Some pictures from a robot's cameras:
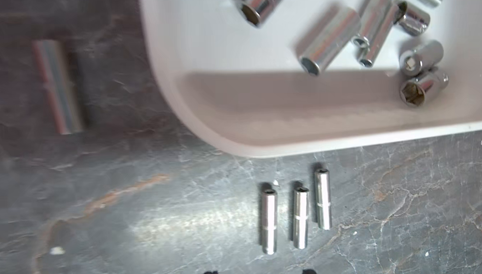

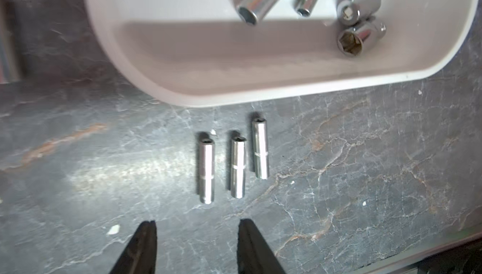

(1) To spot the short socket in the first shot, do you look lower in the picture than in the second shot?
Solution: yes
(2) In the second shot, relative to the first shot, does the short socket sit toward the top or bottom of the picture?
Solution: top
